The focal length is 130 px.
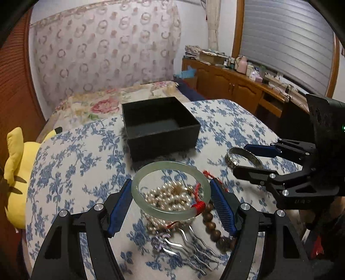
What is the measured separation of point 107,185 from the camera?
0.193m

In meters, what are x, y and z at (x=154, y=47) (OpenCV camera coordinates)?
(-0.275, -1.518, 1.610)

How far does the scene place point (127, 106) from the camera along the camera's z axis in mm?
276

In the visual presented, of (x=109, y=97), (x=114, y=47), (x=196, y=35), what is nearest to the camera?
(x=109, y=97)

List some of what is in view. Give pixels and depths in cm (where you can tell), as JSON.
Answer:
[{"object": "pearl strand", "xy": [170, 197]}, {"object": "yellow plush toy", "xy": [19, 172]}, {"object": "silver hair comb", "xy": [190, 243], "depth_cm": 13.9}, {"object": "open black box", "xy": [159, 127], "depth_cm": 30.9}, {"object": "pale green jade bangle", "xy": [146, 204]}, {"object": "wooden cabinet", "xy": [233, 86], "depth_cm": 130.8}]

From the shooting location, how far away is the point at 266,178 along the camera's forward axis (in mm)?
112

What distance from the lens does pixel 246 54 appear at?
1.341 meters

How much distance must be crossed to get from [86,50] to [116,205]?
210.3 cm

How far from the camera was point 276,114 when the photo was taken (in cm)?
93.7

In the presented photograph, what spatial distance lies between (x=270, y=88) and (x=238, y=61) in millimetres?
568

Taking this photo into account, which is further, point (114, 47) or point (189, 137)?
point (114, 47)

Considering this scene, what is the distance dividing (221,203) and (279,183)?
0.241 feet

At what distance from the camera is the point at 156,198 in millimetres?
171

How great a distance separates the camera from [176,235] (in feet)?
0.483

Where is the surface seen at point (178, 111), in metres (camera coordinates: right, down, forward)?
(0.015, -0.082, 0.301)

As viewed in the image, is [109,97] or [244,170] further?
[109,97]

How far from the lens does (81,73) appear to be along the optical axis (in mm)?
1355

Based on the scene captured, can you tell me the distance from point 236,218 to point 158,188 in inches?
5.34
